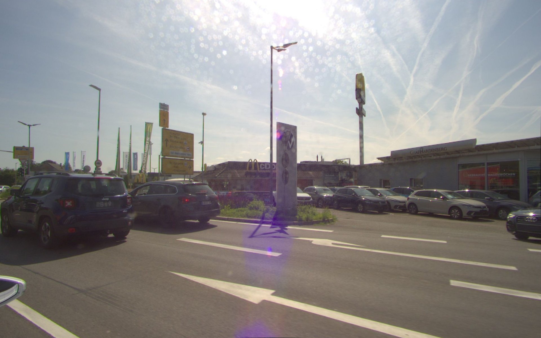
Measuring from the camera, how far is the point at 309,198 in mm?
19582

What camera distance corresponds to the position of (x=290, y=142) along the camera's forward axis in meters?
12.7

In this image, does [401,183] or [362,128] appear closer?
[401,183]

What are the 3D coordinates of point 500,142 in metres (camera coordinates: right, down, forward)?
(14.98, -1.97, 18.04)

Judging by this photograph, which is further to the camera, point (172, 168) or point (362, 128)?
point (362, 128)

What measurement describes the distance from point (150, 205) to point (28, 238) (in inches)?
122

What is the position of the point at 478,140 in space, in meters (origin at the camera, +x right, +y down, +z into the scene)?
(13.51, -2.11, 18.01)

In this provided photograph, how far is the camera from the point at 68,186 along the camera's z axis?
5.89 metres

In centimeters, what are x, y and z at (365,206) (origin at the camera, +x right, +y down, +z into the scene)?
(563, 186, 1654)

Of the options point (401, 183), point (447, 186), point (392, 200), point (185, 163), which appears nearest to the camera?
point (185, 163)

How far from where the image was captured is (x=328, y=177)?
1035 inches

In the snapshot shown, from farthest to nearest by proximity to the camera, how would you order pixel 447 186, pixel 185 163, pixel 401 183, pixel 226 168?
pixel 226 168
pixel 401 183
pixel 447 186
pixel 185 163

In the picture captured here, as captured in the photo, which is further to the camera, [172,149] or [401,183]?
[401,183]

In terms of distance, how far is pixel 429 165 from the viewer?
2042cm

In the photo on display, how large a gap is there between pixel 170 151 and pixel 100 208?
9760mm

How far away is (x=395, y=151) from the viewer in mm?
23788

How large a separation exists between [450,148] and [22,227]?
22788mm

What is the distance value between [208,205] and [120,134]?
118 feet

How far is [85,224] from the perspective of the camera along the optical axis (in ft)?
19.0

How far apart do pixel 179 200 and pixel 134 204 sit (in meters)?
1.74

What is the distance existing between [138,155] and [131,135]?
22.6 m

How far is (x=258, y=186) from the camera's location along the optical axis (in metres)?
32.1

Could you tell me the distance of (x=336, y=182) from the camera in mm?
26634
